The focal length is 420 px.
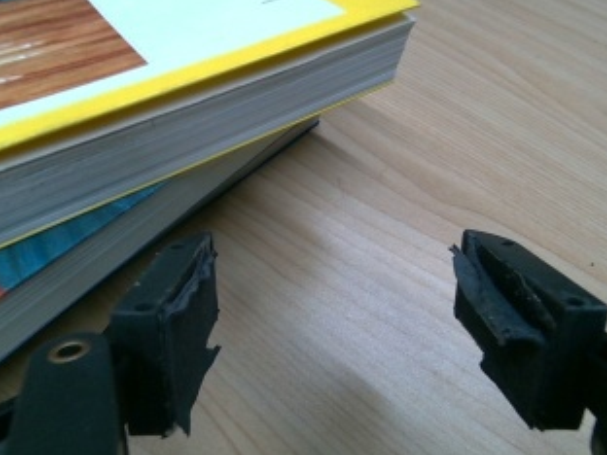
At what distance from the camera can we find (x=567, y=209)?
178 mm

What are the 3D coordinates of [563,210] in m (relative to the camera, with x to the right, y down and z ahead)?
(0.109, -0.007, 0.177)

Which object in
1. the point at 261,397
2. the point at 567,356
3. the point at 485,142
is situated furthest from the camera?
the point at 485,142

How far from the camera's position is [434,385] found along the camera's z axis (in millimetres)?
131

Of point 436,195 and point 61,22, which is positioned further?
point 436,195

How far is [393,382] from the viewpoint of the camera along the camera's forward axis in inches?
5.13

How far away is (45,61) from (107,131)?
25mm

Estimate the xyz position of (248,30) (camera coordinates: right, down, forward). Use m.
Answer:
(-0.013, -0.045, 0.096)

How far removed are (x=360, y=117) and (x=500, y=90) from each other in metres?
0.081

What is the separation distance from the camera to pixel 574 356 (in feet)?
0.216

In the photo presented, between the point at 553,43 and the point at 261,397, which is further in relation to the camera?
the point at 553,43

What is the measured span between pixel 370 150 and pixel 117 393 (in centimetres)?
14.7

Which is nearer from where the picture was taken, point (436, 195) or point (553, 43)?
point (436, 195)

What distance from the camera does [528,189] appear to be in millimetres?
181

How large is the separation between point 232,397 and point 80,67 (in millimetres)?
93

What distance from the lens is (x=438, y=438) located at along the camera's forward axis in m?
0.123

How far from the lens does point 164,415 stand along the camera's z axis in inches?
2.60

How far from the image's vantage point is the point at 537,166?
189 mm

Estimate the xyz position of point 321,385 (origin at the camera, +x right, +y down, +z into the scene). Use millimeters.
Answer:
(6, 48, 127)

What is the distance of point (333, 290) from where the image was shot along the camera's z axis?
144mm

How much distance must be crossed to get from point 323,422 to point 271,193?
8.3 centimetres

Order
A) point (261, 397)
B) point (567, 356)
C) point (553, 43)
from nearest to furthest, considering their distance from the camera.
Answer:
point (567, 356) < point (261, 397) < point (553, 43)
